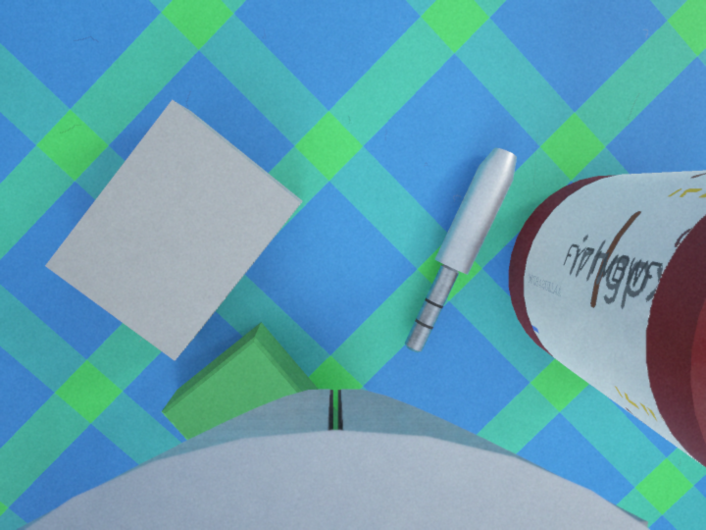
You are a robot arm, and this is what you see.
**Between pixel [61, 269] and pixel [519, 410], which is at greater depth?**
pixel [519, 410]

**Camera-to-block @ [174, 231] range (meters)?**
0.159 m

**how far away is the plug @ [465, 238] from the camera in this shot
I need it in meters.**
0.176 m

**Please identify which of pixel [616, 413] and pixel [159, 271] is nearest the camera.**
pixel [159, 271]

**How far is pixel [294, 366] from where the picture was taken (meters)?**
0.184 m

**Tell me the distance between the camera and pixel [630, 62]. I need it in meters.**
0.183 m

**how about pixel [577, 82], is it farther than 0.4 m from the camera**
no

